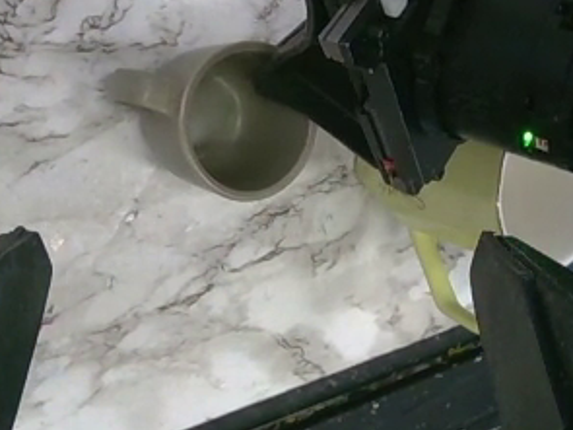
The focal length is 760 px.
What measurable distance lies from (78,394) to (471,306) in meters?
0.257

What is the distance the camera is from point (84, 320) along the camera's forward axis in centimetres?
35.0

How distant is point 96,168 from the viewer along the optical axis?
338 millimetres

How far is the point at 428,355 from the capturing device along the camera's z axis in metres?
0.486

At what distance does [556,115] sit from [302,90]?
12.0 cm

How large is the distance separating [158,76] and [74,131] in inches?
1.74

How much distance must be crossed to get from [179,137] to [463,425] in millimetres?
316

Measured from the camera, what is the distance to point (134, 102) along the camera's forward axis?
340mm

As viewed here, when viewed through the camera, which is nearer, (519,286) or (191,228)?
(519,286)

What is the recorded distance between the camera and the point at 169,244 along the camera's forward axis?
0.367m

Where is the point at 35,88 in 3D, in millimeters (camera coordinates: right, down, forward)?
(-105, -53, 316)

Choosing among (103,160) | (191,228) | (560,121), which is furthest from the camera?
(191,228)

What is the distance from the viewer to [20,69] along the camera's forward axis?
1.022ft

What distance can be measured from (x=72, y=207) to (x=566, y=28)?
22.0 cm

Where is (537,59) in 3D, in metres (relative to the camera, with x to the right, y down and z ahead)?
(0.070, -0.044, 0.210)

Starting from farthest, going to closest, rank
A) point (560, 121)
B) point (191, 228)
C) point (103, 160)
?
point (191, 228)
point (103, 160)
point (560, 121)

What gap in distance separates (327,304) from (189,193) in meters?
0.110

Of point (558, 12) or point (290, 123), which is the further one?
point (290, 123)

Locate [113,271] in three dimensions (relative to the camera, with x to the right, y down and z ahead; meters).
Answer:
(-0.079, 0.025, 0.353)

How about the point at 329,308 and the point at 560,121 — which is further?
the point at 329,308

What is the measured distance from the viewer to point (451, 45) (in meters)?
0.224

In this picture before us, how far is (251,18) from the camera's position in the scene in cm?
36.6

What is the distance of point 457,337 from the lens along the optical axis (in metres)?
0.497
